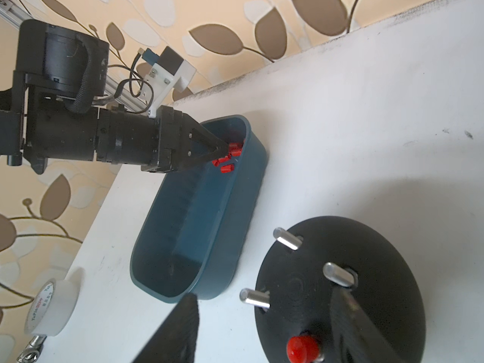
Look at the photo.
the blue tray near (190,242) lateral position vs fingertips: Left: 4.5 inches
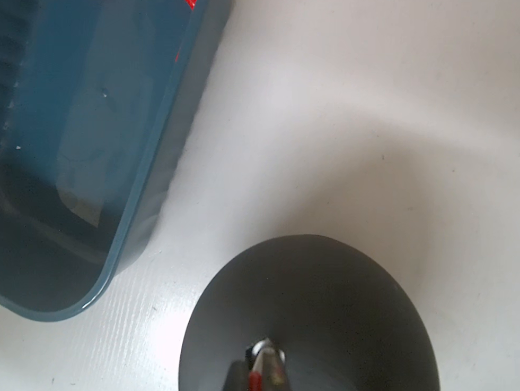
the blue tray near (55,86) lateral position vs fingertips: Left: 5.9 inches
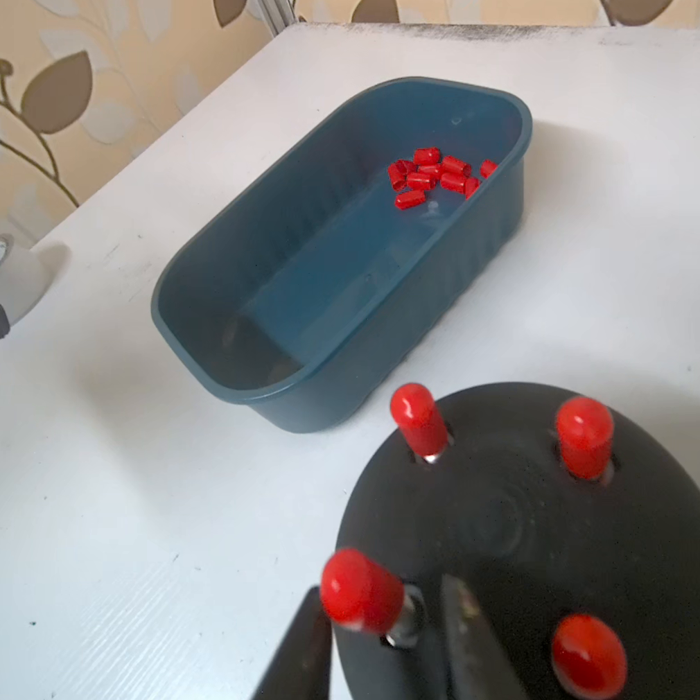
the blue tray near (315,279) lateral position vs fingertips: Left: 2.1 inches
